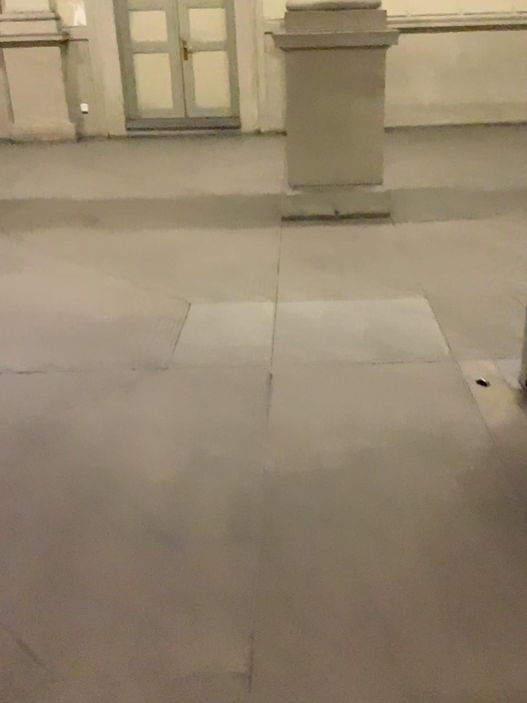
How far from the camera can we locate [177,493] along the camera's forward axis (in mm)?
2646

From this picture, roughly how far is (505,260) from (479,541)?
113 inches

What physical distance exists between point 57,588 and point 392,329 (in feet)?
7.13

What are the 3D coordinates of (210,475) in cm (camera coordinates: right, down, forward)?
(-19, 44, 275)

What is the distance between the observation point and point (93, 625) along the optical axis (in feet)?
6.80

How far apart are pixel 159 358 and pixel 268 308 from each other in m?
0.79

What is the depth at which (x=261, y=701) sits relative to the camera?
1821 millimetres

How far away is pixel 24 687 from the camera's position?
1.89m

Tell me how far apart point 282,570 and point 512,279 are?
288cm

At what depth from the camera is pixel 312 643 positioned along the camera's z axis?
6.49ft

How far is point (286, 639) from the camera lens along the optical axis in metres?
1.99

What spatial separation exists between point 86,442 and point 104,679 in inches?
47.6

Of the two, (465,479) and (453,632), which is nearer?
(453,632)

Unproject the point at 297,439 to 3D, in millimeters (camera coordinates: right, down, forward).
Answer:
(130, 333, 2949)

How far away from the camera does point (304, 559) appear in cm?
229

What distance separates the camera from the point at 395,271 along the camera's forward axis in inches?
184

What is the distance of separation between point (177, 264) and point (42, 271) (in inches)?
33.4

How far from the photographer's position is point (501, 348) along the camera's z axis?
3.61m

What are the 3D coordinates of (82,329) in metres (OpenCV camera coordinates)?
(-0.94, -0.11, 4.06)
